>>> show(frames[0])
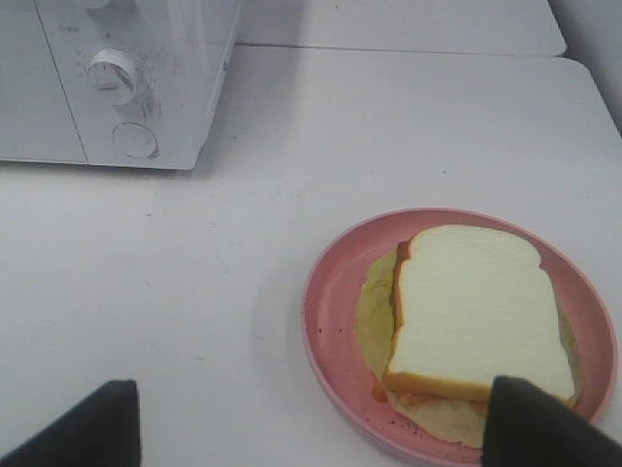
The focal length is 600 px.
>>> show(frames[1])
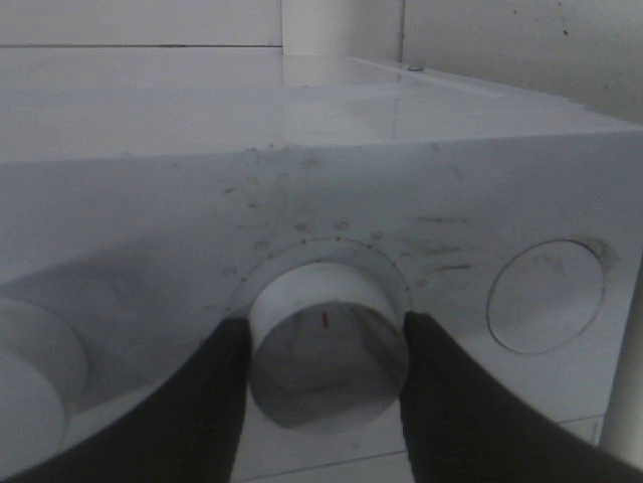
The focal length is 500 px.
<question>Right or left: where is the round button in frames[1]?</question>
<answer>right</answer>
